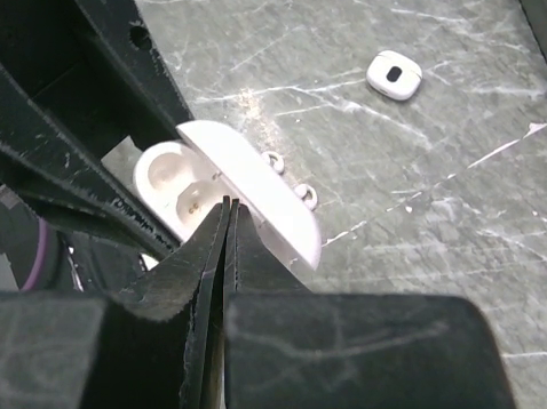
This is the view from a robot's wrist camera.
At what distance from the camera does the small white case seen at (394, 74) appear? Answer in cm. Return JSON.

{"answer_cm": 46}

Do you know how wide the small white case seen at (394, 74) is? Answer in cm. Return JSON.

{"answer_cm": 5}

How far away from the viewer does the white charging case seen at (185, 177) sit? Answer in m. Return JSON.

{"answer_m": 0.15}

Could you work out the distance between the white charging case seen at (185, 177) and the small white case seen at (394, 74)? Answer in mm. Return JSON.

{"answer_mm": 367}

